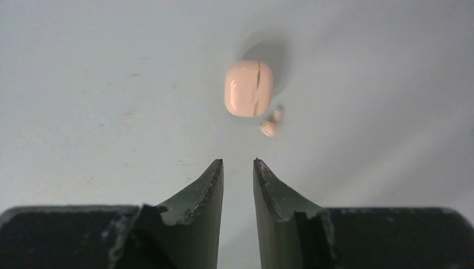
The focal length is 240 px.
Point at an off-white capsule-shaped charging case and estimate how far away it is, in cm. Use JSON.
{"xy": [249, 77], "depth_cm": 21.0}
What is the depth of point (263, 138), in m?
0.28
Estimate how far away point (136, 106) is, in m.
0.24
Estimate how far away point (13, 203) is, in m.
0.25
